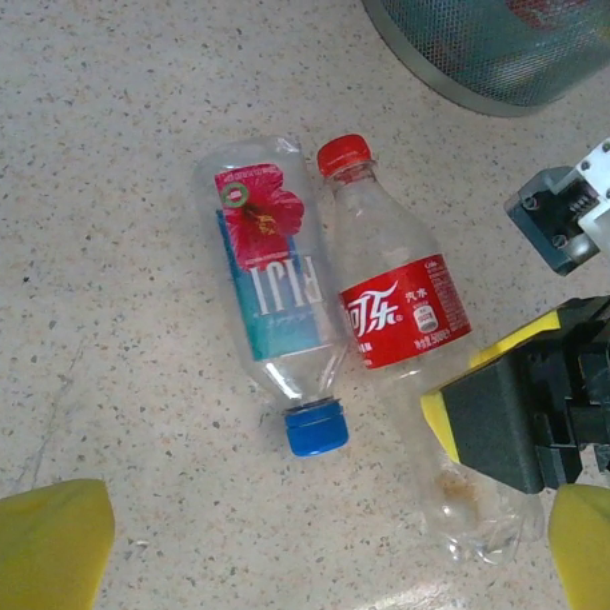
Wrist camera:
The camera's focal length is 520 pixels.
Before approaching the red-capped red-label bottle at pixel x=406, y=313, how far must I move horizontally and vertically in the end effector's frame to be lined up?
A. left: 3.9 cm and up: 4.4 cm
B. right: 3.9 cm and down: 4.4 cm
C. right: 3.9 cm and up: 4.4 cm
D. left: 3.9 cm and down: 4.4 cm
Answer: B
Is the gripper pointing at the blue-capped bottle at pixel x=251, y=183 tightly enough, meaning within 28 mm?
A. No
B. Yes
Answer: A
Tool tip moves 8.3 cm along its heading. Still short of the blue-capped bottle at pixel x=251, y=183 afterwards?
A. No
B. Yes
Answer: B
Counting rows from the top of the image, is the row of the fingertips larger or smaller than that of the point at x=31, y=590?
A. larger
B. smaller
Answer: B
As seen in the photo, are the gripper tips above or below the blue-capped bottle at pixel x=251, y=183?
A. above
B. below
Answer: B
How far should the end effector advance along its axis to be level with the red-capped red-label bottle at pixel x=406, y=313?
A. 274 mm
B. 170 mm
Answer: B
